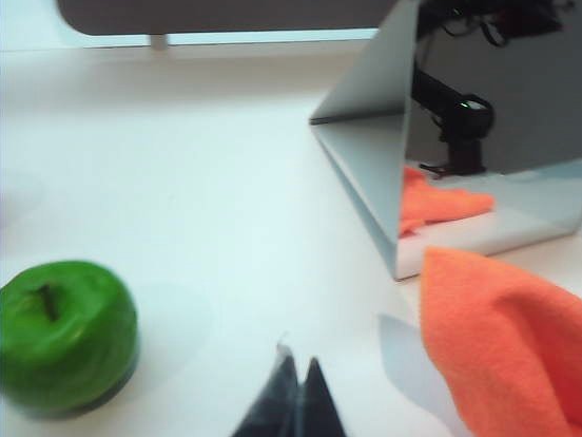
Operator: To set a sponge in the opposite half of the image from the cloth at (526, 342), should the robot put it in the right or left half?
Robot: left
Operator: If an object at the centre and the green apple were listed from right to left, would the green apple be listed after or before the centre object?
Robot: after
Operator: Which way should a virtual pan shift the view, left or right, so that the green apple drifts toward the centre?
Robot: left
